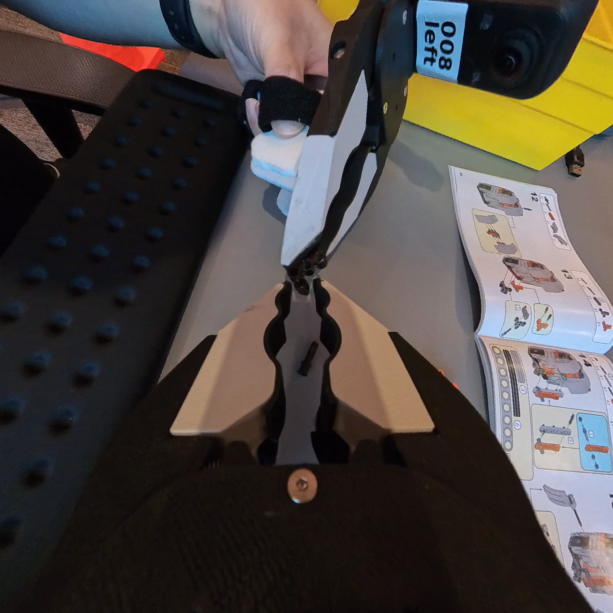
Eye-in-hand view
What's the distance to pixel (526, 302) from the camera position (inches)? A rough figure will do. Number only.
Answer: 8
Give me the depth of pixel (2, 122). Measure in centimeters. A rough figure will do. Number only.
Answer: 95
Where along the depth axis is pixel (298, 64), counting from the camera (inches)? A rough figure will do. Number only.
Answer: 6
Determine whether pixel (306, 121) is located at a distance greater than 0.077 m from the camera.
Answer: Yes.
